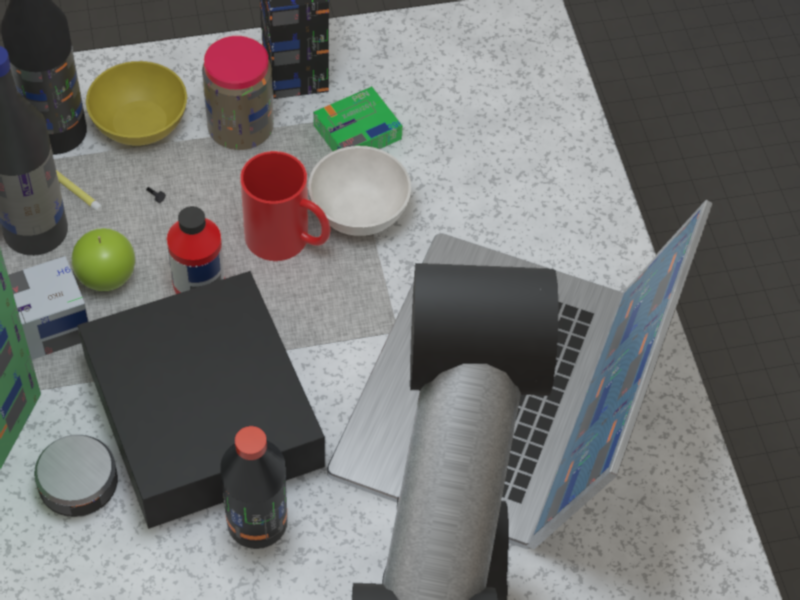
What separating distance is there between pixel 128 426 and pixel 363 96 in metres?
0.55

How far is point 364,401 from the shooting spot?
6.053 ft

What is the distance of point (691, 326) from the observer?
266.8 centimetres

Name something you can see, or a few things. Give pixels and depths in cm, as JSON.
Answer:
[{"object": "mug", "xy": [282, 219], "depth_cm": 189.5}, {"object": "box", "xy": [358, 122], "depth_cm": 204.6}]

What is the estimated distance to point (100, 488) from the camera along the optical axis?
174.8 centimetres

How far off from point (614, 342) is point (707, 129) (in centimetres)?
115.0

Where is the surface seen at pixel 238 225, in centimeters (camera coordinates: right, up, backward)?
(-19.2, 8.9, -198.7)

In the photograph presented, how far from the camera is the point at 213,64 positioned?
1961 mm

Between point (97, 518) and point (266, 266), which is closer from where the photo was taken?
point (97, 518)

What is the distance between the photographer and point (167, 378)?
5.864 feet

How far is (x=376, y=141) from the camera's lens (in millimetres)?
2042

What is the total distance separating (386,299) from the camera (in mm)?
1935

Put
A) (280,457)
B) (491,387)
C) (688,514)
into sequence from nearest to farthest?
(491,387) < (280,457) < (688,514)

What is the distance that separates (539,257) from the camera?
1978 millimetres

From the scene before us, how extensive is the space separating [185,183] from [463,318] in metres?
0.86

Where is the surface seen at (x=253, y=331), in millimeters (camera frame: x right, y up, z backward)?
(-160, -34, -1825)

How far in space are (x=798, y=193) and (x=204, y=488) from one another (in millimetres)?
1448

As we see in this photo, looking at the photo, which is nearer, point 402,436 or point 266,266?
point 402,436
